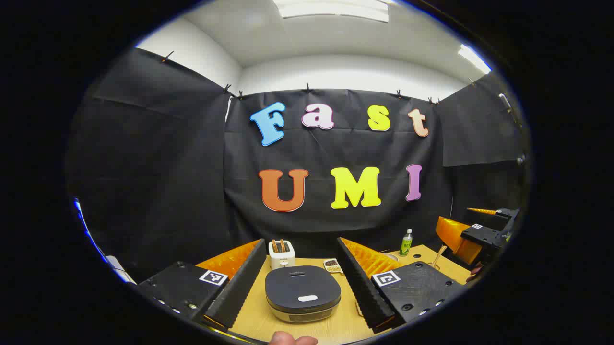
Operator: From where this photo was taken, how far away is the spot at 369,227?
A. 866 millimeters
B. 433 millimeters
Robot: A
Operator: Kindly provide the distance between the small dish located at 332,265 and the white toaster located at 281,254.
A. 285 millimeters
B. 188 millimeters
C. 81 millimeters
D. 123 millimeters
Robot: A
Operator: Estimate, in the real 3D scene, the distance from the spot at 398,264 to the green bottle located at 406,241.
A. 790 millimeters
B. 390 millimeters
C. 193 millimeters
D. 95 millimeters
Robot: A
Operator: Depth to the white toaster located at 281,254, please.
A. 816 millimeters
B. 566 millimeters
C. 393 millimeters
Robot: B
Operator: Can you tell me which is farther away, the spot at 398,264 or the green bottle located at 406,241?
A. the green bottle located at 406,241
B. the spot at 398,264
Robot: A
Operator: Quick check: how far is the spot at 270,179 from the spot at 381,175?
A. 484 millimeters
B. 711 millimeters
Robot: B
